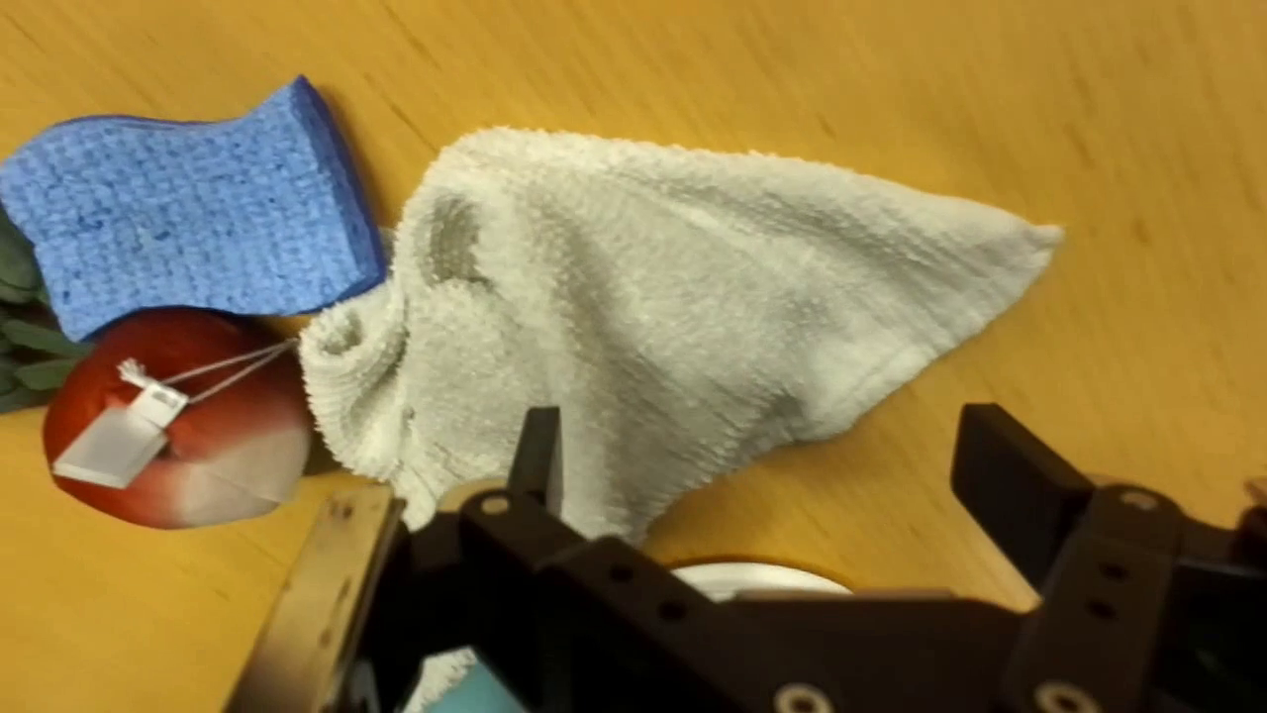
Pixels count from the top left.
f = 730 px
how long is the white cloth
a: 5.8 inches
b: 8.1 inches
b
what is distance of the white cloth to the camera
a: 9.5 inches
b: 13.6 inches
a
